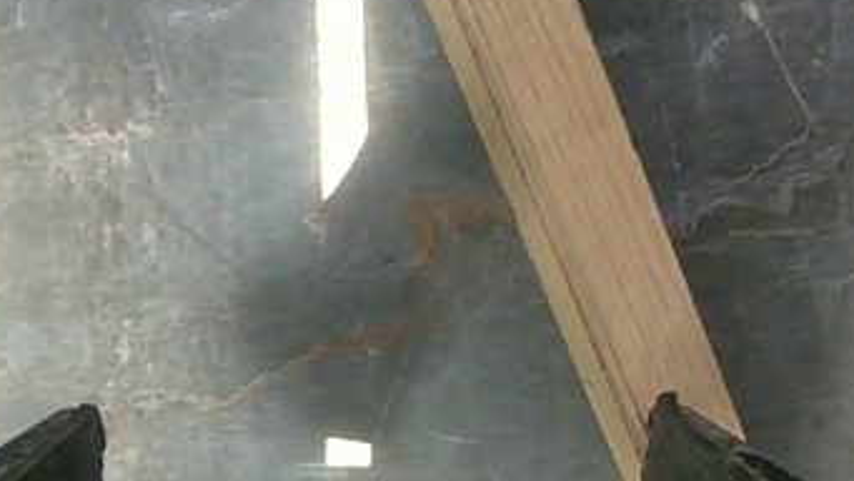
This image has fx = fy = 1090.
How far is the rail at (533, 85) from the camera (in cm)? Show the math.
Physical size ≈ 2.0 cm
Endpoints: (472, 111), (599, 58)
Size in the image = √((599 − 472)² + (111 − 58)²) = 138 px
Distance from the camera = focal length × physical size ÷ size in the image = 1090 × 2.0 ÷ 138 = 15.8 cm
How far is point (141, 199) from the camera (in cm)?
17.7
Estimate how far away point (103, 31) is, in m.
0.171
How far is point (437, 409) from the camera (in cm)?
17.9
